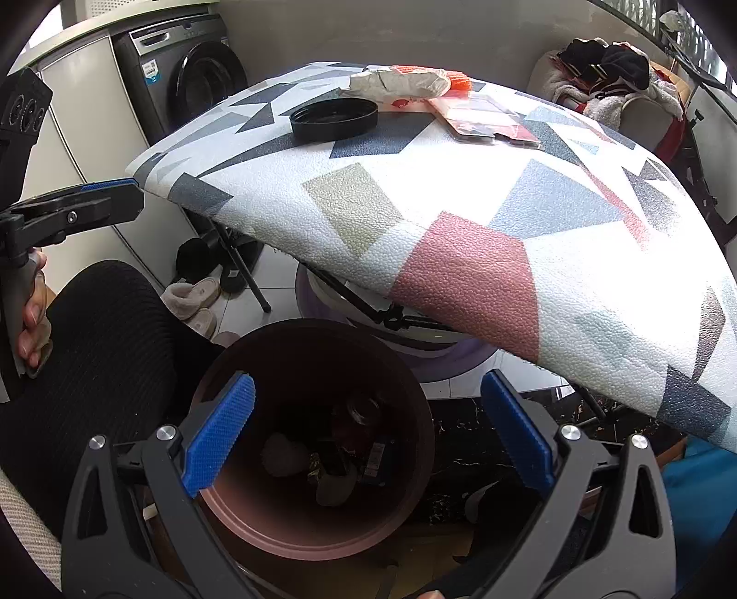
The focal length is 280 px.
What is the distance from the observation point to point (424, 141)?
0.23 meters

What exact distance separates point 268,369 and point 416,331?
0.711ft

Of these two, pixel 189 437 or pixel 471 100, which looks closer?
pixel 189 437

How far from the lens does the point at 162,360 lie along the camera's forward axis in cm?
24.8

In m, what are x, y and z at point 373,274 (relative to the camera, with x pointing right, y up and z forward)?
(0.003, 0.012, 0.157)

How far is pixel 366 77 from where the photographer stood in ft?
0.75

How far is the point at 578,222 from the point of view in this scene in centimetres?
16.4

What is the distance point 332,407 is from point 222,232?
15.12 inches

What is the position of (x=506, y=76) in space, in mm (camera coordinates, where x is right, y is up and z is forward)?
(618, 981, 874)

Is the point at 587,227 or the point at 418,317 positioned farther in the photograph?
the point at 418,317

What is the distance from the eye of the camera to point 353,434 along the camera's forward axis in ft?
1.28

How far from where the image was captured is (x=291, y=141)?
254 millimetres

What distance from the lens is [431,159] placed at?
8.38 inches

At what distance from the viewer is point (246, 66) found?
0.88m

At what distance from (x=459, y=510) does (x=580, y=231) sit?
0.55m

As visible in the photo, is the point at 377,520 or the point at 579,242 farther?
the point at 377,520

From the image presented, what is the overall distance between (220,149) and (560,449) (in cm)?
38.3
